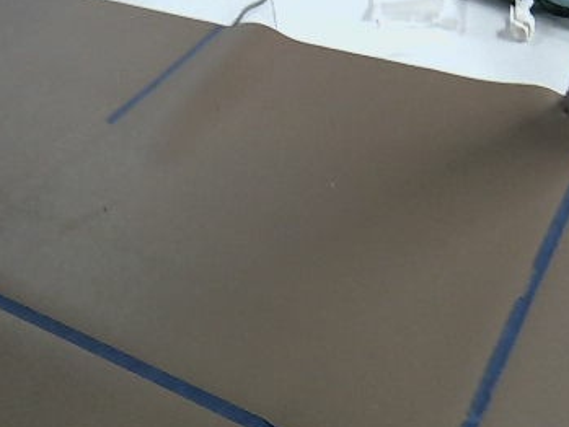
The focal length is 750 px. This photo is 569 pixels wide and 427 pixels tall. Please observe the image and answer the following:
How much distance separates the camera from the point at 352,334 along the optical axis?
0.491 meters

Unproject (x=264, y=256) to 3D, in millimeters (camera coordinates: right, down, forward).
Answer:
(-14, 32, 551)

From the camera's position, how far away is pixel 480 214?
1.854 ft

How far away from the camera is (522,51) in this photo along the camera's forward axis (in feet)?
2.989

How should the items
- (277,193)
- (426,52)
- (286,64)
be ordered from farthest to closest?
(426,52) → (286,64) → (277,193)

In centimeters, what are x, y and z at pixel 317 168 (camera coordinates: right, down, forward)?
(2.7, -3.7, 62.0)

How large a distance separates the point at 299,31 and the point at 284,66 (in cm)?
26.7

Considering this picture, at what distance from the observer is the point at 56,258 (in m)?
0.568

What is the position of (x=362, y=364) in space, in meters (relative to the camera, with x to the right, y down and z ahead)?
(0.049, 0.095, 0.473)

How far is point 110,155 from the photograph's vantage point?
2.157ft

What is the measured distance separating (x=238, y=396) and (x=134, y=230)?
0.180 m

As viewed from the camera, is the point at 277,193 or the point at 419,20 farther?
the point at 419,20

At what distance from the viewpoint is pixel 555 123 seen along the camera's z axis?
25.02 inches

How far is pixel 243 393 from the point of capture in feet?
1.525

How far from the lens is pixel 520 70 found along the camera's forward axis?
34.65 inches

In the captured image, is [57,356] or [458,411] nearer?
[458,411]

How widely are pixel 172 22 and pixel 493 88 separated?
0.357 m

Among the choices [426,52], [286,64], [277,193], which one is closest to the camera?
[277,193]

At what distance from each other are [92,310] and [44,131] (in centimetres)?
23.7

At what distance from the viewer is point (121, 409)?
1.519 feet

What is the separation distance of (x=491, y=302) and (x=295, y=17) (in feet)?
2.051

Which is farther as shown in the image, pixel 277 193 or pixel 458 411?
pixel 277 193

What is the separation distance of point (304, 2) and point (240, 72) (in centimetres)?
35.7
